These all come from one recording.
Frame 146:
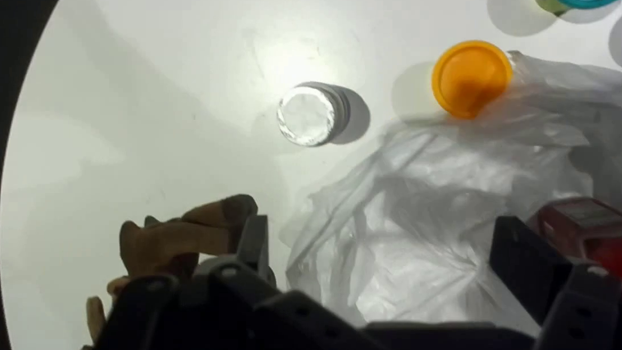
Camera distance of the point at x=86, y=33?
It's 15.3in away.
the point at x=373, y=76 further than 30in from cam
no
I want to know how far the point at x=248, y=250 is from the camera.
Estimated at 5.0in.
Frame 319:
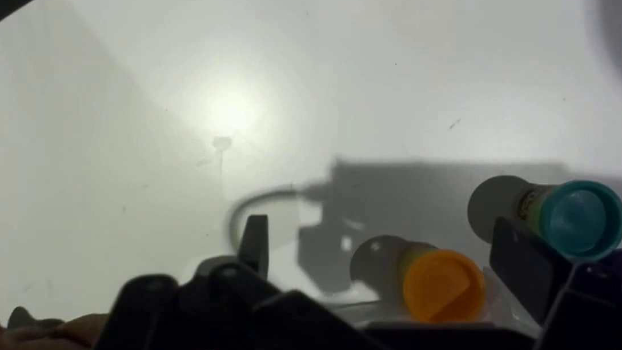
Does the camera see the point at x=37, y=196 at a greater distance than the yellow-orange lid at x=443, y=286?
yes
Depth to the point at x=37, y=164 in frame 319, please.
I'd say 12.4in.
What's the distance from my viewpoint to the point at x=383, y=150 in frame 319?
12.4in.
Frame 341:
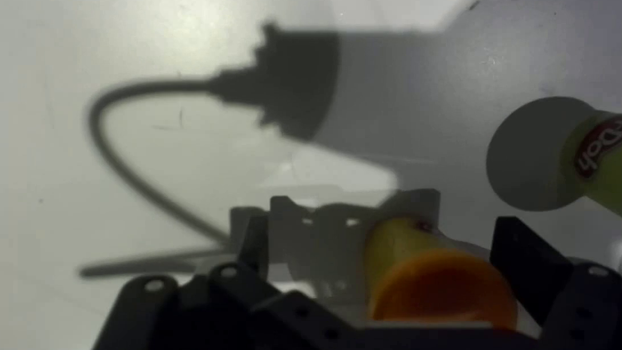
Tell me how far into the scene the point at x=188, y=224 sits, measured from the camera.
Close to 7.5in.
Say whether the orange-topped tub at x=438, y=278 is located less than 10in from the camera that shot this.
yes
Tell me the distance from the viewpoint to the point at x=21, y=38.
Somewhere near 6.5in.
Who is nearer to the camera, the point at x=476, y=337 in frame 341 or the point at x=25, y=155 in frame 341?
Going with the point at x=476, y=337 in frame 341.
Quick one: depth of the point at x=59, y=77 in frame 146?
The depth is 15.9in.
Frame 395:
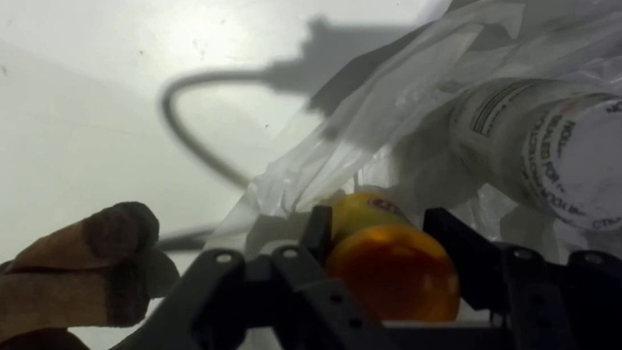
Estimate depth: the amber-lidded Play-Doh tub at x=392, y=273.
The amber-lidded Play-Doh tub at x=392, y=273 sits about 5.2in away.
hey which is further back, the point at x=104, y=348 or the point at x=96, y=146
It would be the point at x=104, y=348.
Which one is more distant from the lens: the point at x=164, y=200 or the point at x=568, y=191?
The more distant is the point at x=164, y=200.
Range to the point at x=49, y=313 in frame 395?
Somewhere near 7.1in.
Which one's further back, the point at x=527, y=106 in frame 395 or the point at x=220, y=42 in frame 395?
Farther: the point at x=220, y=42 in frame 395
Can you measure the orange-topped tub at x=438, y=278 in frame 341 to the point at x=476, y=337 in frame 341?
Best guess: 1.9in.
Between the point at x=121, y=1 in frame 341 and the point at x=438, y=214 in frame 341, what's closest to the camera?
Pretty sure it's the point at x=121, y=1 in frame 341.
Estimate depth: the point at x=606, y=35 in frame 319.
I'd say 12.2in.
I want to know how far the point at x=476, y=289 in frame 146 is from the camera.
Around 13.9in.
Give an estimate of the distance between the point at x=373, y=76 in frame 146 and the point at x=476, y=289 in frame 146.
I'd say 7.8in.
